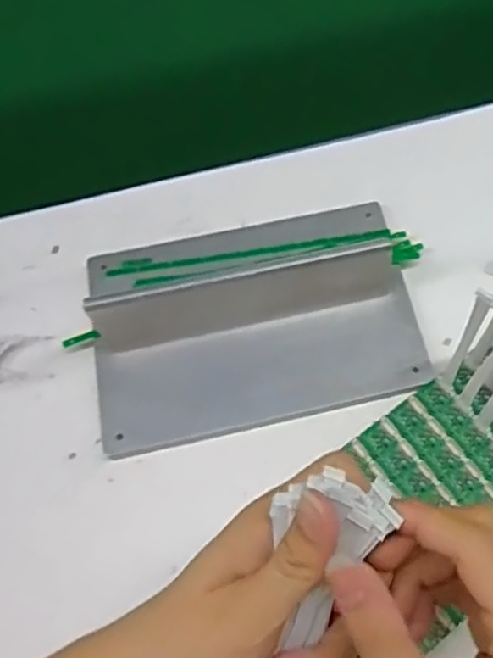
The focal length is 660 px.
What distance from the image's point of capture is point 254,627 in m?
0.242

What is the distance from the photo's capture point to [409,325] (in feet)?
1.323

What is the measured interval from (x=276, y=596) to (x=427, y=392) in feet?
0.575

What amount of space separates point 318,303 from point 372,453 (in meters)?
0.103

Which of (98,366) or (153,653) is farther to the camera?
(98,366)

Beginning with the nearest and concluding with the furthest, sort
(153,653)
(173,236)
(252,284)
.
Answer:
(153,653)
(252,284)
(173,236)

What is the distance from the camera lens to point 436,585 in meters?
0.271

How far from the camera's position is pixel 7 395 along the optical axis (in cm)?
42.2

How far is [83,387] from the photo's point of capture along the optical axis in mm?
420

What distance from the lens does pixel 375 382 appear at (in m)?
0.394

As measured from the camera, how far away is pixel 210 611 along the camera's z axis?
0.814ft

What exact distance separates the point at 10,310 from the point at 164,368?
0.370 ft

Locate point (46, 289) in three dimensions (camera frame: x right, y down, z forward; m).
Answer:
(-0.126, -0.024, 0.461)

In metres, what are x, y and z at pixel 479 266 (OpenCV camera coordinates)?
(0.160, -0.042, 0.430)

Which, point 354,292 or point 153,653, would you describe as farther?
point 354,292

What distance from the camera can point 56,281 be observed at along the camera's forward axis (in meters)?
0.462

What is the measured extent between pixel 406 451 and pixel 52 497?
0.204 meters

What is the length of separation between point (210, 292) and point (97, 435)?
107 millimetres

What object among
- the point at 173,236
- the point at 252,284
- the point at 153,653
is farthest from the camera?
the point at 173,236

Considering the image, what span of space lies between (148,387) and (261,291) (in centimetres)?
8.9

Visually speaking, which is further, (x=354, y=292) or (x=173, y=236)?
(x=173, y=236)

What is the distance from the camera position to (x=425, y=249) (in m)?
0.434

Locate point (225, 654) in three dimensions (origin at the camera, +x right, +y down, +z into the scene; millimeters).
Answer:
(-7, 121, 243)
